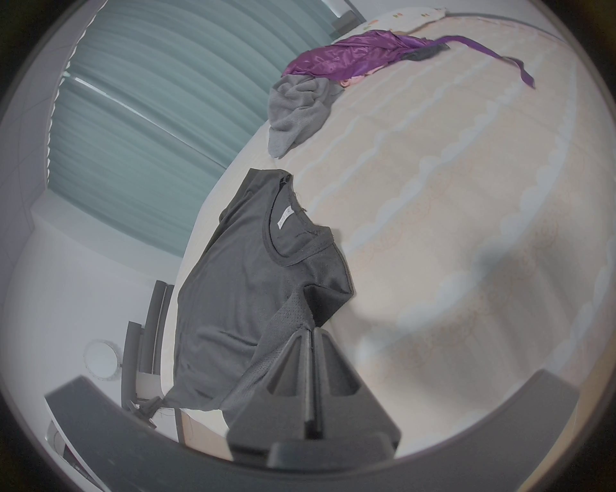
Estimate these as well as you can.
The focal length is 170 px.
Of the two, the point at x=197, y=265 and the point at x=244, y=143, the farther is the point at x=244, y=143.
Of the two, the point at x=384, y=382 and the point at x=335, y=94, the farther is the point at x=335, y=94.
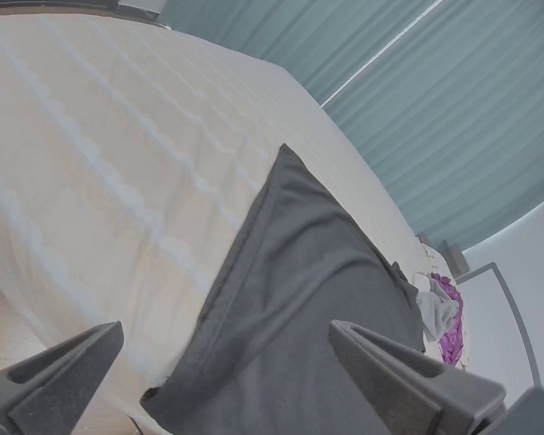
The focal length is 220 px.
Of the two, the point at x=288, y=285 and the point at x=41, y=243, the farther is the point at x=288, y=285.
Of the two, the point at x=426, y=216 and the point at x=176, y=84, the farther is the point at x=426, y=216.
